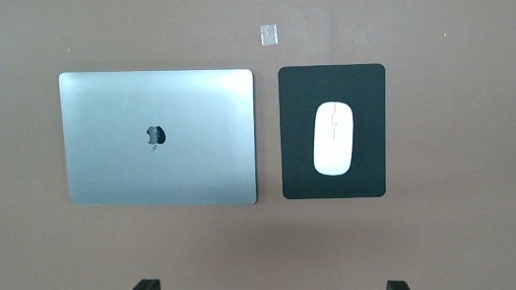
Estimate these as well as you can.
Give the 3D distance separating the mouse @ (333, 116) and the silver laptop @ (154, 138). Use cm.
Roughly 28.1 cm.
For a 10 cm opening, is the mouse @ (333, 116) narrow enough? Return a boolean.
True
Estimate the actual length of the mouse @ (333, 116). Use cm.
Roughly 11.4 cm.
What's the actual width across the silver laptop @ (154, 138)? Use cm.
Roughly 20.9 cm.
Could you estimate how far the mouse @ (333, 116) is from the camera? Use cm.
Roughly 59.0 cm.
